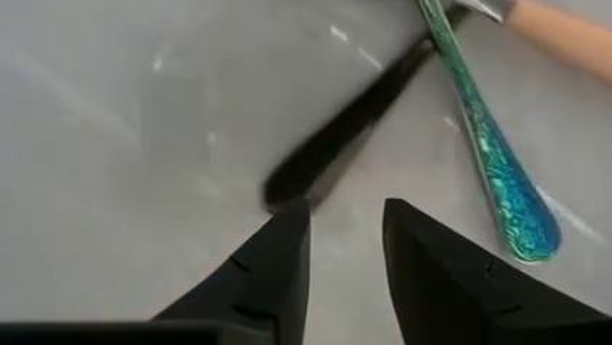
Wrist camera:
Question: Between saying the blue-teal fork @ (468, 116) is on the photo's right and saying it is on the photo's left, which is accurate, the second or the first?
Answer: The first

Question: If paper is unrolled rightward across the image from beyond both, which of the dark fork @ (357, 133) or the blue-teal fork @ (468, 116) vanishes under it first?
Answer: The dark fork

